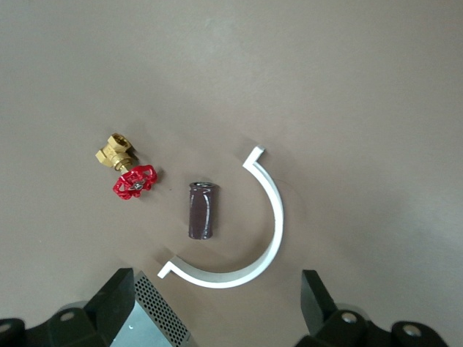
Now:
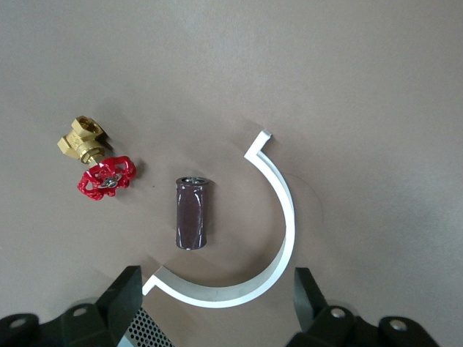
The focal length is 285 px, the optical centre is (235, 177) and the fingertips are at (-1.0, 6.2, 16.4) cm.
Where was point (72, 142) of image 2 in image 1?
[107, 153]
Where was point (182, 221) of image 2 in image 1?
[193, 217]
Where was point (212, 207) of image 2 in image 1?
[218, 206]
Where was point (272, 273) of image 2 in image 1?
[264, 260]
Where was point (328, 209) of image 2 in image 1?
[310, 209]
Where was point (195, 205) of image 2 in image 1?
[204, 204]
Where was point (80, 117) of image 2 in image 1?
[114, 134]
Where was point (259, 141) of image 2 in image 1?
[255, 154]
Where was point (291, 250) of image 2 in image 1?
[279, 242]
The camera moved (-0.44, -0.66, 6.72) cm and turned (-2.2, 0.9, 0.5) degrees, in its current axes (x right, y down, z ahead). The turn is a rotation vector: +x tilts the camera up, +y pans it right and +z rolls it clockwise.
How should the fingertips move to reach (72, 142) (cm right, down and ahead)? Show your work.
Match in image 1: (107, 153)
Lens distortion: small
With the camera's turn undone = (107, 153) rotated by (2.2, -0.9, -0.5) degrees = (101, 143)
Disparity in x = 101 − 72 = 29 px
Pixels from centre = 101 − 235 = -134 px
Depth = (focal length × move right − pixels from centre × move ahead) ÷ disparity = (285 × (-0.44) − (-134) × 6.72) ÷ 29 = (-125.4 − (-900.48)) ÷ 29 = 775.08 ÷ 29 = 26.7 cm
Right of the camera ≈ -15.5 cm
Down from the camera ≈ -3.3 cm
Offset = (right, down, depth) − fingertips = (-15.5, -3.3, 26.7) − (-1.0, 6.2, 16.4) = (-14.5, -9.5, 10.3) cm
Would closing now pinch that exact spot? no
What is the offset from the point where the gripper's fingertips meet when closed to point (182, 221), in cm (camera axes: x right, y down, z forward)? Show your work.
Match in image 1: (193, 217)
Lens distortion: small
With the camera's turn undone = (193, 217) rotated by (2.2, -0.9, -0.5) degrees = (189, 206)
Disparity in y = 206 − 221 = -15 px
Pixels from centre = 206 − 177 = 29 px
Depth = (focal length × move down − pixels from centre × move ahead) ÷ disparity = (285 × (-0.66) − 29 × 6.72) ÷ (-15) = (-188.1 − 194.88) ÷ (-15) = -382.98 ÷ (-15) = 25.5 cm
Right of the camera = (x − centre x) × depth ÷ focal length = (182 − 235) × 25.5 ÷ 285 = -4.7 cm
Down from the camera = (y − centre y) × depth ÷ focal length = (221 − 177) × 25.5 ÷ 285 = 3.9 cm
Offset = (right, down, depth) − fingertips = (-4.7, 3.9, 25.5) − (-1.0, 6.2, 16.4) = (-3.7, -2.3, 9.1) cm
Would closing now pinch that exact spot? no
